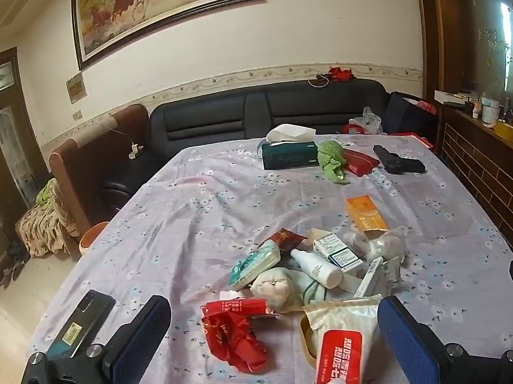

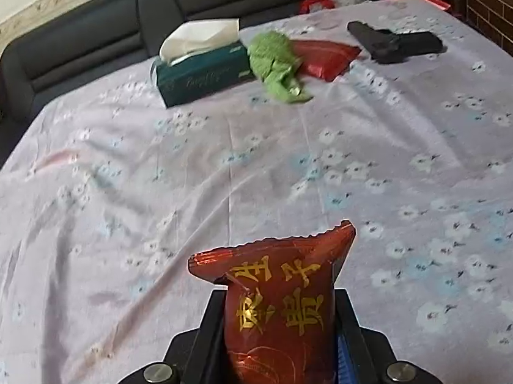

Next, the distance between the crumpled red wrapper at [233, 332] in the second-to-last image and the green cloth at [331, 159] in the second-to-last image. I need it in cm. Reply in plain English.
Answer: Measured in 3D, the distance from the crumpled red wrapper at [233, 332] in the second-to-last image to the green cloth at [331, 159] in the second-to-last image is 45.5 centimetres.
